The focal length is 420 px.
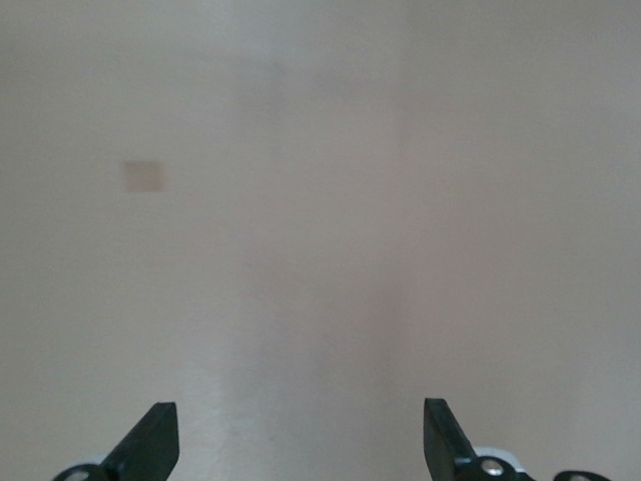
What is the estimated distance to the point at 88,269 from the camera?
33.2 centimetres

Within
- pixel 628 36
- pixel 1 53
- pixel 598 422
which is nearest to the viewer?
pixel 1 53

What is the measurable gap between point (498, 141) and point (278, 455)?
13.35 inches

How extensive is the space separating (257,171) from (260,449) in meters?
0.246

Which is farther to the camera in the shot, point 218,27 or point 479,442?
point 479,442

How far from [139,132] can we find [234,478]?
30.9 cm

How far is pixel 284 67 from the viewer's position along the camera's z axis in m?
0.325

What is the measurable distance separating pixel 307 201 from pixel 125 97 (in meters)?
0.158

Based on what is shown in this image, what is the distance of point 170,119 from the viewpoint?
322mm

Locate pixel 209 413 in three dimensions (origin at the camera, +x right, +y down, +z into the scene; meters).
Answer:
(-0.097, 0.151, 0.361)

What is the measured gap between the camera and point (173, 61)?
317mm

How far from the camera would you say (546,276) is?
376 mm

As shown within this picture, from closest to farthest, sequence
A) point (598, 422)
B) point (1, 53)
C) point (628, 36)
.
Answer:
point (1, 53) → point (628, 36) → point (598, 422)

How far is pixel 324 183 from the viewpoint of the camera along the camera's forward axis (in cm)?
34.2

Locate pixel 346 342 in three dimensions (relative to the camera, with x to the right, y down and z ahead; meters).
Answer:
(0.023, 0.090, 0.365)

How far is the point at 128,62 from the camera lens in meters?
0.314

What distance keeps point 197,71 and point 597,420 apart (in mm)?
490

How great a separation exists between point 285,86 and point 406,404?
0.296 metres

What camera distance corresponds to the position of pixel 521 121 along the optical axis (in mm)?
351

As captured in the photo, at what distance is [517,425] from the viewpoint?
1.299ft

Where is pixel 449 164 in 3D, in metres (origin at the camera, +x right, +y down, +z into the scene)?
(0.108, -0.064, 0.350)

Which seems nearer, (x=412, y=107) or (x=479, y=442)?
(x=412, y=107)
